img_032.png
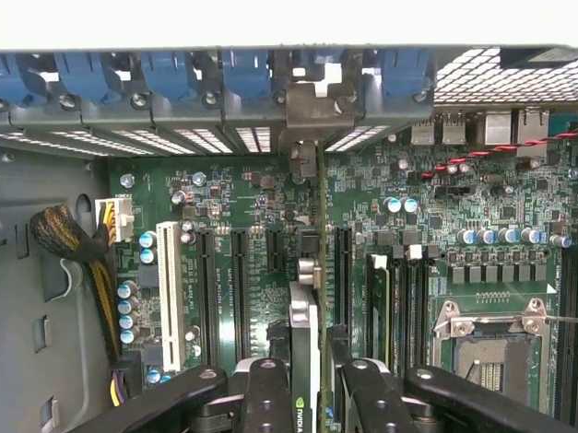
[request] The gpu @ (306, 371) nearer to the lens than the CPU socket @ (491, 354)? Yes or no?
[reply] yes
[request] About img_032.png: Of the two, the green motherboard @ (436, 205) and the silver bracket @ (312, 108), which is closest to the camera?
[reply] the silver bracket
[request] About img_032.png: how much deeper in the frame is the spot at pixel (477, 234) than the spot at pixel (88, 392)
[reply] 1.1 in
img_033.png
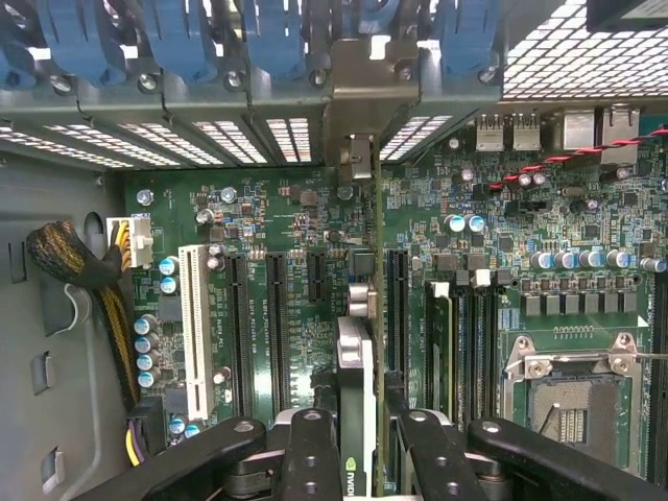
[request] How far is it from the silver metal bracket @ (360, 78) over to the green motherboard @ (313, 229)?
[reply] 4.6 in
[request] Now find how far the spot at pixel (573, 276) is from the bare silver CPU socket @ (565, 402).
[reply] 2.7 in
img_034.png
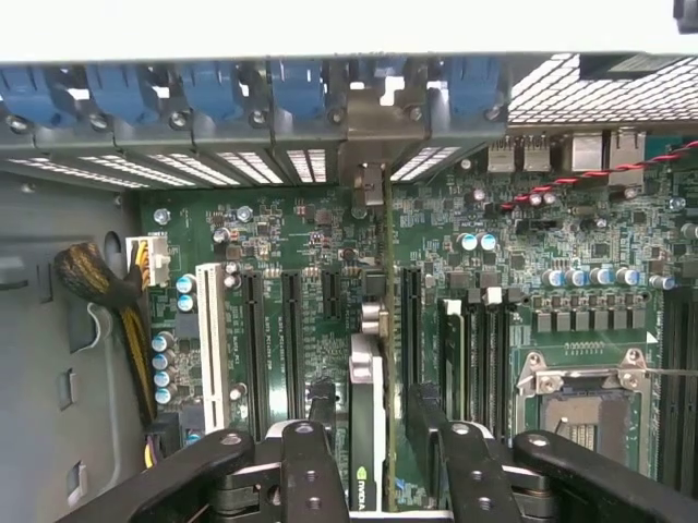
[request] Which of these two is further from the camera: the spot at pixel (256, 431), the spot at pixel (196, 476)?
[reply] the spot at pixel (256, 431)
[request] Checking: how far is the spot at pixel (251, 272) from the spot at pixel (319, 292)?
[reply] 1.4 in
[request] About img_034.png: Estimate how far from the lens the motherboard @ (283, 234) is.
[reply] 8.7 in
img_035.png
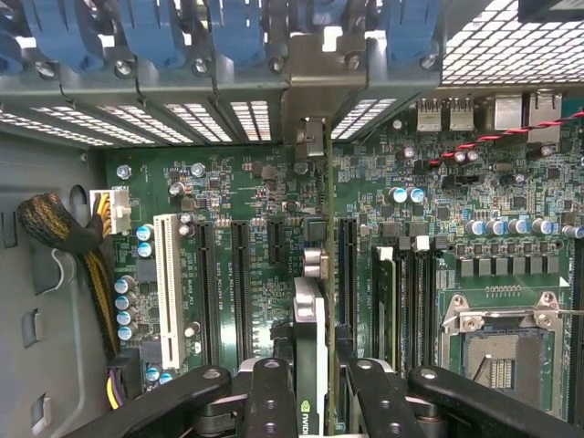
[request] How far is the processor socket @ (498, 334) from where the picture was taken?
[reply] 8.5 in
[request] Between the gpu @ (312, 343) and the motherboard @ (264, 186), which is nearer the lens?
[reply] the gpu
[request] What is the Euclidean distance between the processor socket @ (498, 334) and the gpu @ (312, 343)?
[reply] 5.9 in
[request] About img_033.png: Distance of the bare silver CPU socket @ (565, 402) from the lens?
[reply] 8.6 in
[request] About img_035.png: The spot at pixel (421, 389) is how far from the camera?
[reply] 3.6 in
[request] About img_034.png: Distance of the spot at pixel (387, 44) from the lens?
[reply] 2.8 in
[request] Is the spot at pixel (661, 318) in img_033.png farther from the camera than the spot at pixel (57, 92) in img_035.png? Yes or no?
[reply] yes
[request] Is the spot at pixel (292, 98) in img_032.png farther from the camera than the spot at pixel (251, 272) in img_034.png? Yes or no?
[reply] no
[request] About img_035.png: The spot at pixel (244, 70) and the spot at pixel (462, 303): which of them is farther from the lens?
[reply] the spot at pixel (462, 303)
